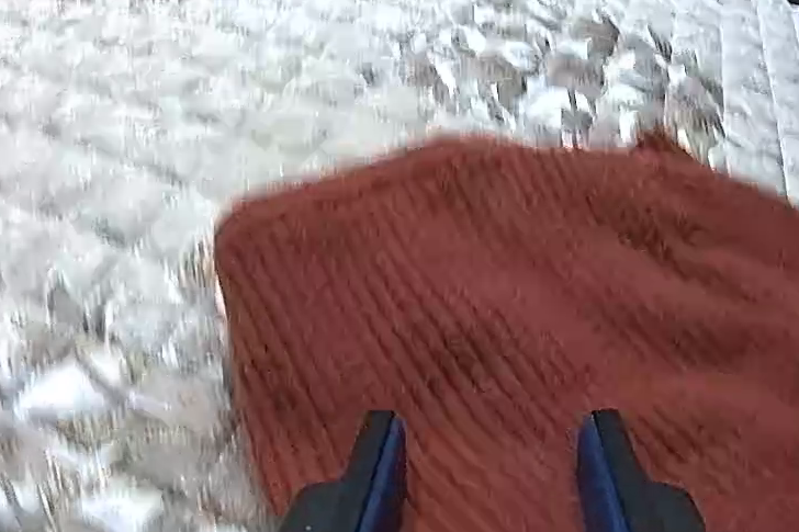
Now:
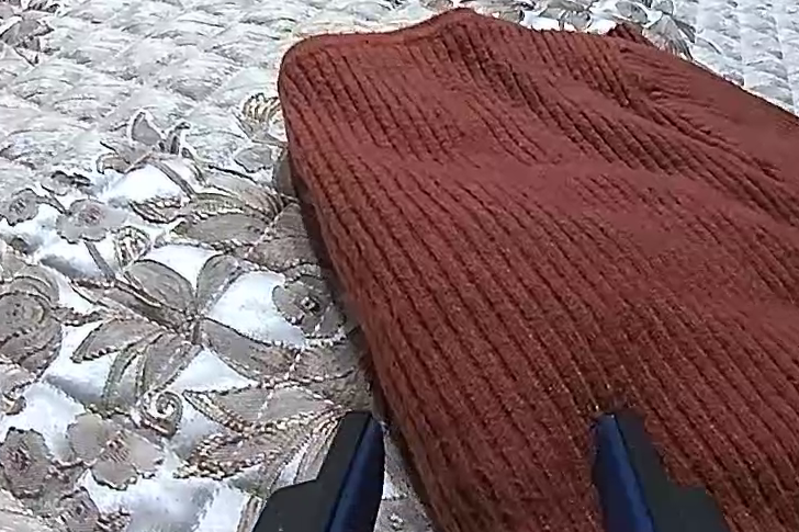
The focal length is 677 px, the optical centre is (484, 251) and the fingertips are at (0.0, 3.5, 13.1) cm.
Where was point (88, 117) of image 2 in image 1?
out of view
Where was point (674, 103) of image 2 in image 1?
[720, 251]
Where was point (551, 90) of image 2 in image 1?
[568, 253]
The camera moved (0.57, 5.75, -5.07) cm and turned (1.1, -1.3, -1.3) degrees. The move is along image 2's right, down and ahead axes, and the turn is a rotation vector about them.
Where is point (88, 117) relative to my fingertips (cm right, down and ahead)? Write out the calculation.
In image 1: out of view, so can't triangulate
Depth by eye: about 21.7 cm
Right of the camera: about -14.7 cm
Down from the camera: about -5.0 cm
Offset = (right, down, depth) - fingertips = (-14.7, -5.0, 21.7) - (0.0, 3.5, 13.1) = (-14.7, -8.5, 8.6) cm
If I closed now, would that point be between the fingertips? no
